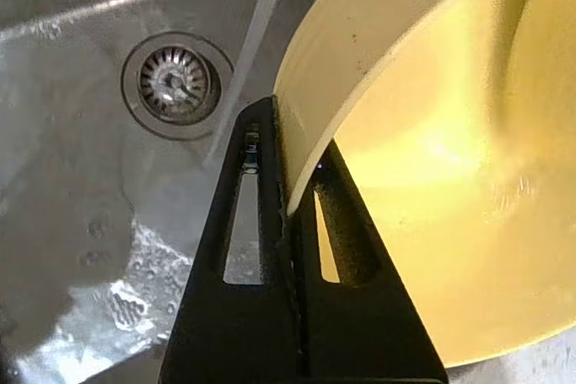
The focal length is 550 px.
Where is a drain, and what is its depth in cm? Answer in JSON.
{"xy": [178, 70], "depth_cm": 56.1}
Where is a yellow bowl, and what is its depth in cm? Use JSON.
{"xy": [523, 62], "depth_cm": 16.7}
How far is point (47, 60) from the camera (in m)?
0.54
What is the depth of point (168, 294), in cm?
49.4
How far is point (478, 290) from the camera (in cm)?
17.0
